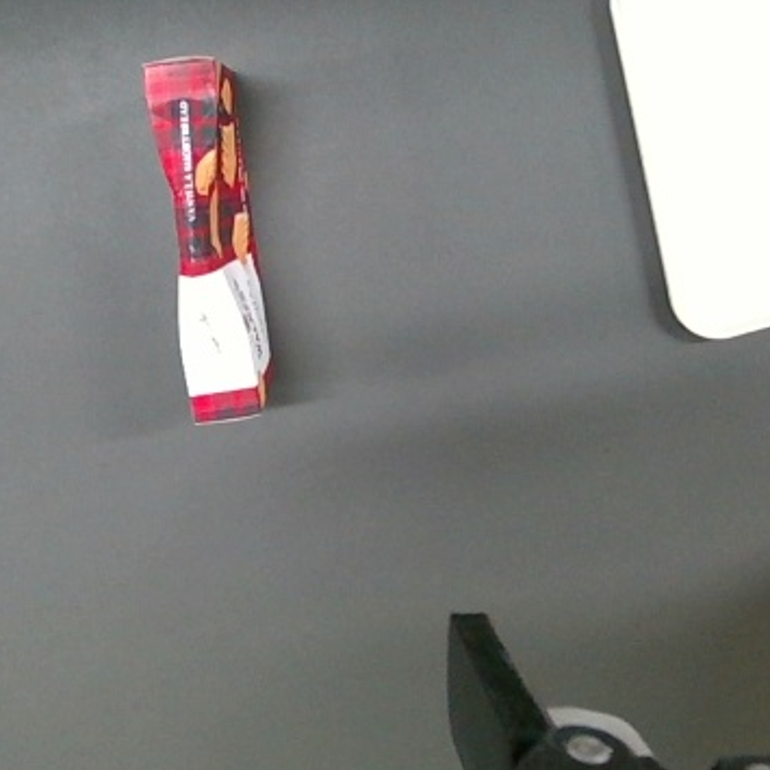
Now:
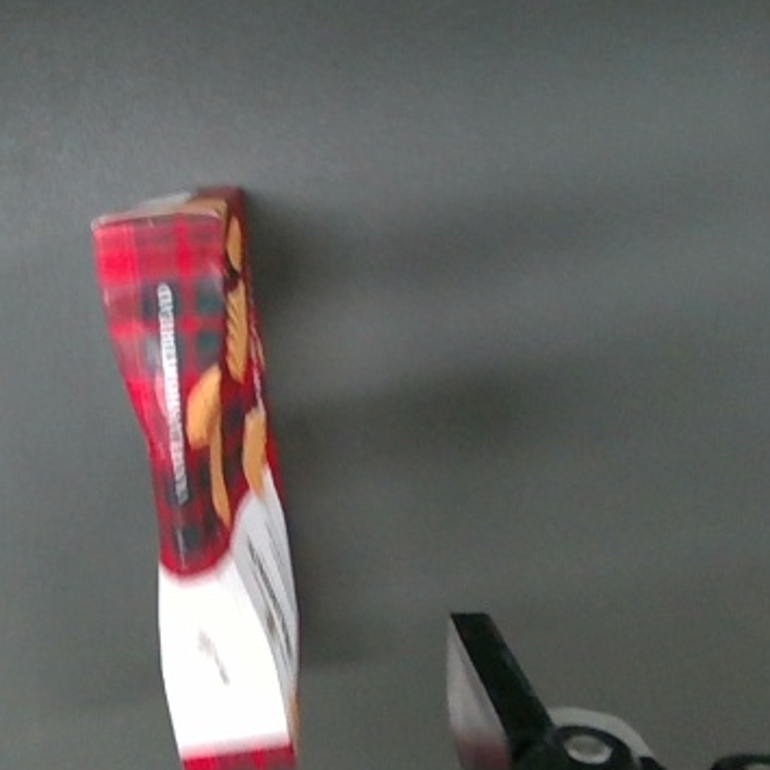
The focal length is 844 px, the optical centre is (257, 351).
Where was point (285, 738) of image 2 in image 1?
[254, 381]
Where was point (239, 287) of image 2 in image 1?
[230, 126]
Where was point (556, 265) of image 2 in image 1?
[437, 120]
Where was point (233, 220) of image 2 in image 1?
[226, 80]
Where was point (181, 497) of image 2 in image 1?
[192, 223]
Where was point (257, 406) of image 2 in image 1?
[242, 210]
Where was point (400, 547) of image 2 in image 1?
[339, 314]
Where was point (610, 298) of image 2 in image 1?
[473, 142]
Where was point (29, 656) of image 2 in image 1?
[93, 392]
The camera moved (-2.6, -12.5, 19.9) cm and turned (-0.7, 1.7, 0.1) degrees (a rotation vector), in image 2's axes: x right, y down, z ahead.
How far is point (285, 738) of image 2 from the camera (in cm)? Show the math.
Match in image 1: (254, 381)
Lens distortion: small
With the camera's turn undone = (254, 381) rotated by (0.7, -1.7, -0.1) degrees = (229, 371)
Disparity in y = 371 - 738 = -367 px
Pixels from centre = 371 - 351 = 20 px
Depth = (focal length * move down - pixels from centre * move ahead) / disparity = (844 * (-12.5) - 20 * 19.9) / (-367) = (-10550 - 398) / (-367) = -10948 / (-367) = 29.8 cm
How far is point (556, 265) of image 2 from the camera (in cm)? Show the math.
Match in image 1: (437, 120)
Lens distortion: small
With the camera's turn undone = (437, 120) rotated by (0.7, -1.7, -0.1) degrees = (411, 110)
Disparity in y = 110 - 265 = -155 px
Pixels from centre = 110 - 351 = -241 px
Depth = (focal length * move down - pixels from centre * move ahead) / disparity = (844 * (-12.5) - (-241) * 19.9) / (-155) = (-10550 - (-4795.9)) / (-155) = -5754.1 / (-155) = 37.1 cm
